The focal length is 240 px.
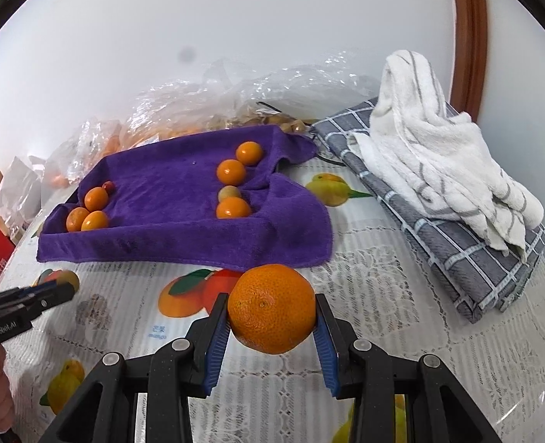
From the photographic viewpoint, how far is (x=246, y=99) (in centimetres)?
32.7

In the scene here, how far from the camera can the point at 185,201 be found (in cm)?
26.8

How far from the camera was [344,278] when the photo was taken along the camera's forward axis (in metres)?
0.178

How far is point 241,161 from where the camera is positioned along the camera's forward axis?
0.299 m

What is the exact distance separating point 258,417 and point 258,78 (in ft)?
1.324

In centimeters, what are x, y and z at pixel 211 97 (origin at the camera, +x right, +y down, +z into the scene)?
(-10.2, -21.0, 35.7)

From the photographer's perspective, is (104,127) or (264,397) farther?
(104,127)

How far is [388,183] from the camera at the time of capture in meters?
0.214

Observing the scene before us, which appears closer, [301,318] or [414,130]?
[301,318]

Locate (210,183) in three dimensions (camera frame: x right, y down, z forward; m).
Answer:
(-0.077, -0.049, 0.289)

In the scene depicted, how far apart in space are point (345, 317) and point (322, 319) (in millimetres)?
72

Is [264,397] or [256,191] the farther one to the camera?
[256,191]

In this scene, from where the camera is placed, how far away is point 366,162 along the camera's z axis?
23.2 centimetres

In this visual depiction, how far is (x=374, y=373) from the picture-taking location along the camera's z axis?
0.059 meters

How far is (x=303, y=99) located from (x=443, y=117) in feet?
0.701

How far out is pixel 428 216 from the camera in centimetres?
18.0
